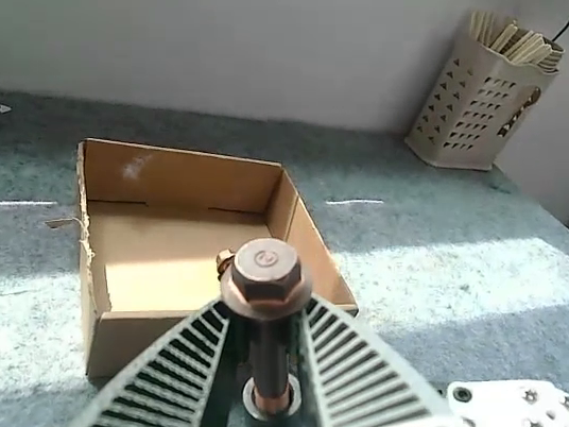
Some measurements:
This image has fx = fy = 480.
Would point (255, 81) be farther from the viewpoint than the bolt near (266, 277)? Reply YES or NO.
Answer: YES.
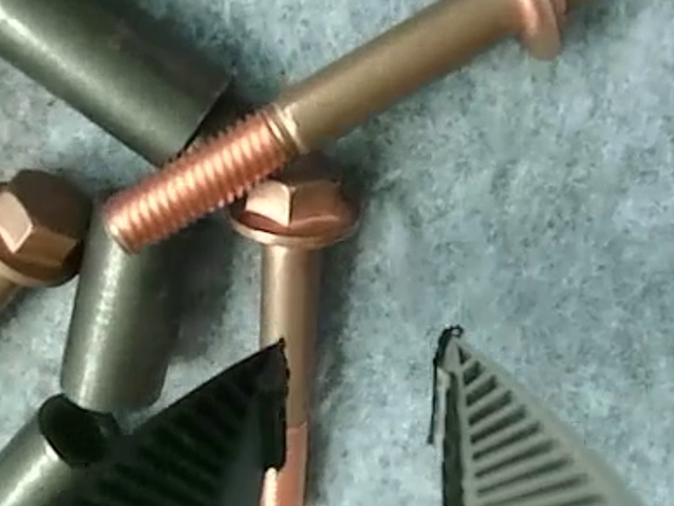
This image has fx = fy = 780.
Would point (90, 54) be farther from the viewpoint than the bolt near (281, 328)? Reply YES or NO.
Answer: NO.
